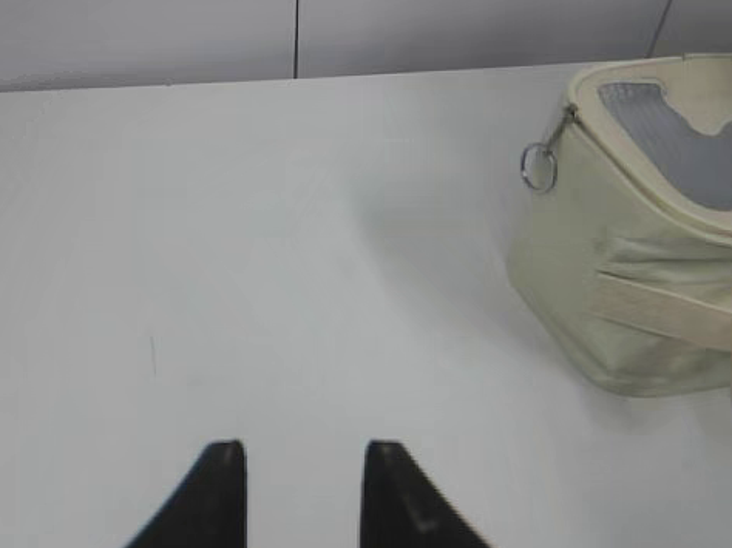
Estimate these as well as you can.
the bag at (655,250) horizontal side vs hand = right
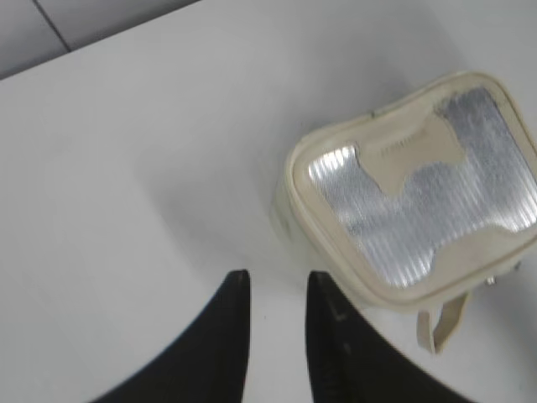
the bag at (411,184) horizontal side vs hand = right
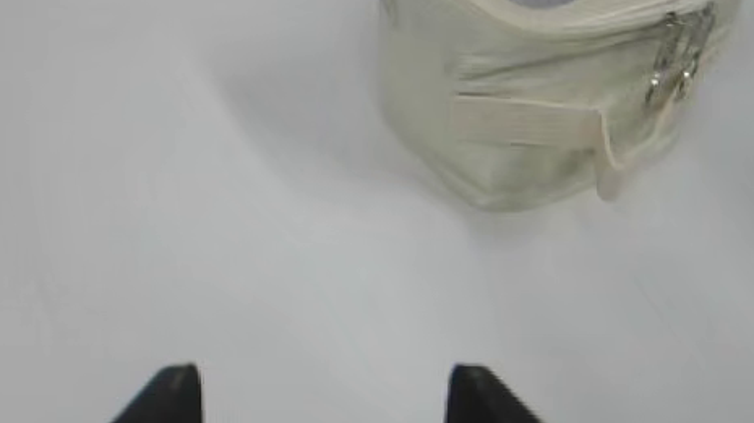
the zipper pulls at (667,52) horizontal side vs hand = right
